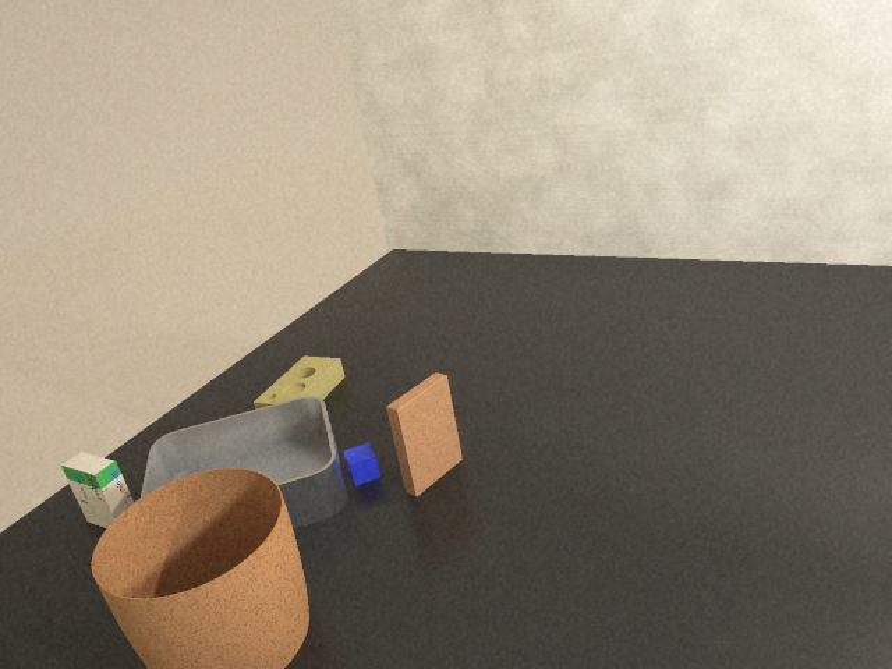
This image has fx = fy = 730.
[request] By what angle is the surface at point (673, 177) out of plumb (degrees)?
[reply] 0
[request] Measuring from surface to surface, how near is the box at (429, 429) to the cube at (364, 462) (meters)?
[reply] 0.043
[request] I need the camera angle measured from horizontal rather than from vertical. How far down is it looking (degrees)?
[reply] 26
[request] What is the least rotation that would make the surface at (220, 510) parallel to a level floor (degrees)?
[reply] 88
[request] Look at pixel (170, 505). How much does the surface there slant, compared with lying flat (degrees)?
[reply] 89
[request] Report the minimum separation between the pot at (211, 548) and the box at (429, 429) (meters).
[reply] 0.140
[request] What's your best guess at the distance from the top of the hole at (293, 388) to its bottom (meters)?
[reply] 0.005
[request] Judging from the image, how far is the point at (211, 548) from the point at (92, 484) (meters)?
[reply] 0.175
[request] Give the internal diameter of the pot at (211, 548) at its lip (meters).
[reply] 0.142
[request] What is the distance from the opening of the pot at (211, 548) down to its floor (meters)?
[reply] 0.118
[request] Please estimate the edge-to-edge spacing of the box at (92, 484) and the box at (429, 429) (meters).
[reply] 0.289
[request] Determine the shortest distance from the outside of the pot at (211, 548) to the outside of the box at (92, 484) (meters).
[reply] 0.151
